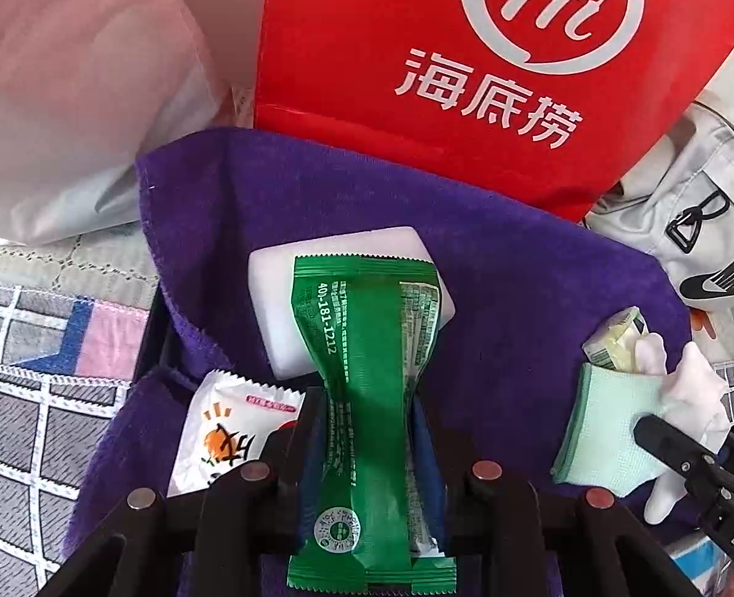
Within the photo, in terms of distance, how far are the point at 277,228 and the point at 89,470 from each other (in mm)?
135

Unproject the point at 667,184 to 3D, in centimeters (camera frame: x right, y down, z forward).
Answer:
(22.4, -8.6, 20.6)

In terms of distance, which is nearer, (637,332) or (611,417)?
(611,417)

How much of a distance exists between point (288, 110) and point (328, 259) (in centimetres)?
8.9

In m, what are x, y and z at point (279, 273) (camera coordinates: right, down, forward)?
(-0.034, -0.010, 0.146)

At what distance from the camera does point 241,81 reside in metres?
0.18

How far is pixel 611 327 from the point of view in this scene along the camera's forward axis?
0.20 metres

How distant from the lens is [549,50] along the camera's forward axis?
0.13 meters

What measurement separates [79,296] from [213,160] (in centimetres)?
9.4

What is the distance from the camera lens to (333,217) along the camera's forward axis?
186 mm

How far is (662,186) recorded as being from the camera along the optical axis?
0.21 m

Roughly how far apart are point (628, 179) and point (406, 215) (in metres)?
0.18

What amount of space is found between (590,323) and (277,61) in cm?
24.1

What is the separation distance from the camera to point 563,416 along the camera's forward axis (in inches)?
7.44

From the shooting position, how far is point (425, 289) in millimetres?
139

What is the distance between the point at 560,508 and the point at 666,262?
27.8cm

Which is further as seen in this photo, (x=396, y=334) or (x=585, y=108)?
(x=585, y=108)

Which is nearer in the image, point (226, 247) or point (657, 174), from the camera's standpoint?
point (226, 247)

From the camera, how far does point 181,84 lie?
14.0 cm

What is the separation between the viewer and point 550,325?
0.21 metres

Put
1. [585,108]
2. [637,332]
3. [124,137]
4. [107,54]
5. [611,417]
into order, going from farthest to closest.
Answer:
[637,332] > [611,417] > [585,108] > [124,137] > [107,54]

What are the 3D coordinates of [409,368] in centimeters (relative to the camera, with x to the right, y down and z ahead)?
(1.4, 2.3, 12.4)

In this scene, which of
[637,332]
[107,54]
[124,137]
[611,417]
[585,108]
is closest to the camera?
[107,54]
